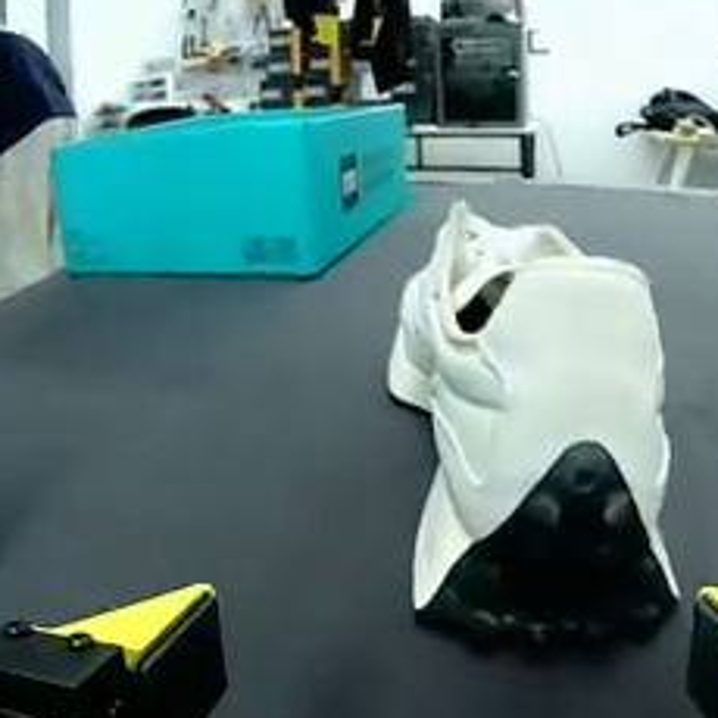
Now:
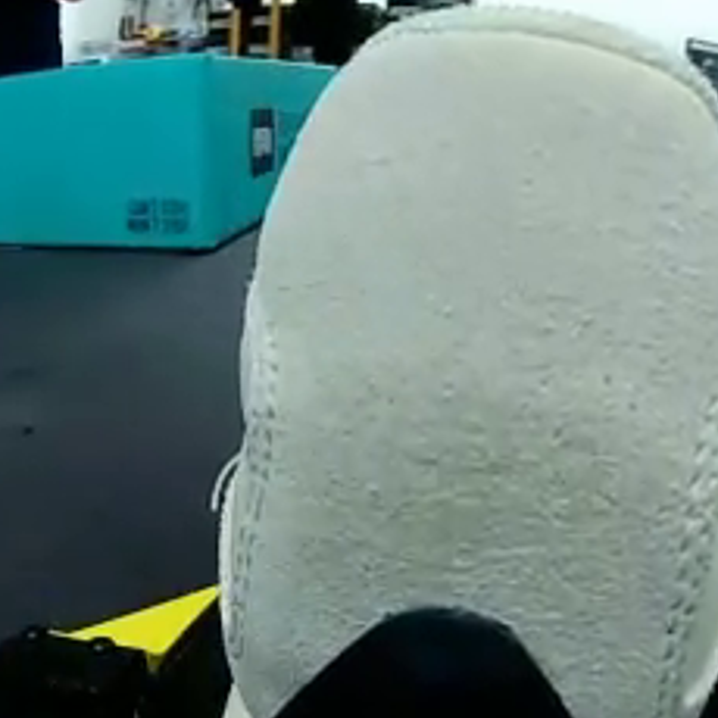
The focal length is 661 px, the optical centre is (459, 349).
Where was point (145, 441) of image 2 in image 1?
[300, 417]
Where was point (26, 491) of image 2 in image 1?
[224, 451]
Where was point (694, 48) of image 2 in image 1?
out of view
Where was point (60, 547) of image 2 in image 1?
[258, 480]
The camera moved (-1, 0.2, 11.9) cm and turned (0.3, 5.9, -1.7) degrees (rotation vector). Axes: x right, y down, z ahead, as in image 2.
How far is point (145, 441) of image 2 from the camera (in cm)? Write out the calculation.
Same point in image 1: (300, 417)
Lens distortion: too large to triangulate
Depth ≈ 21.1 cm
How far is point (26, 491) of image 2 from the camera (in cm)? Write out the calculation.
Same point in image 1: (224, 451)
Lens distortion: too large to triangulate
Depth ≈ 17.4 cm
